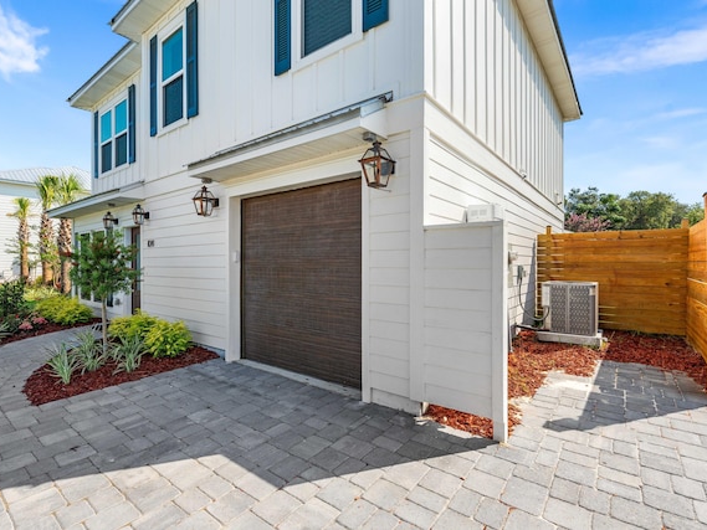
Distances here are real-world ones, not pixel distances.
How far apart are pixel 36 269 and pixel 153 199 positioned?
674 inches

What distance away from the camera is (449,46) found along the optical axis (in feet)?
12.5

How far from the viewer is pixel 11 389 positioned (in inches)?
167

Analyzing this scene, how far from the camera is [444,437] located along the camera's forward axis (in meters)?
2.88

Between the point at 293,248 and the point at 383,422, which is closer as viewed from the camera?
the point at 383,422

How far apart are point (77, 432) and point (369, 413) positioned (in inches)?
103

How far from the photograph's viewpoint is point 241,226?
540 centimetres

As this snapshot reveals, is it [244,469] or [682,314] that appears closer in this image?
[244,469]

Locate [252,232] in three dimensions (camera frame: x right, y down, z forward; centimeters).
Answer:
(-151, -49, 524)

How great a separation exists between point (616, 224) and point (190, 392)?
30406mm

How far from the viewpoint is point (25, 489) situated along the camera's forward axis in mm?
2310

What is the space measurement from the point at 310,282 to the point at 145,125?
5.68 meters

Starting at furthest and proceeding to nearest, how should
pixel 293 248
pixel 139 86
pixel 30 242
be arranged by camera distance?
1. pixel 30 242
2. pixel 139 86
3. pixel 293 248

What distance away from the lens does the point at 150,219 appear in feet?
23.3

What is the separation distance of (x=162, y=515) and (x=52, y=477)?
1053 mm

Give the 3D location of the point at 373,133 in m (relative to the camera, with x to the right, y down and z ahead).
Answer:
(0.19, -1.27, 3.34)

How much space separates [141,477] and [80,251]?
14.4 ft

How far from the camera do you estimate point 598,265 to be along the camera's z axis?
6.66 m

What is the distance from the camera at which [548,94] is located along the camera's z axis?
867cm

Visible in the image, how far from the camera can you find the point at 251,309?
529 cm

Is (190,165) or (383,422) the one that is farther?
(190,165)

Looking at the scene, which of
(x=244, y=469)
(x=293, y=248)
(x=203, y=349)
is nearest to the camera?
(x=244, y=469)

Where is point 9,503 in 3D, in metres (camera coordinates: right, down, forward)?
(-2.13, 1.47, 2.18)
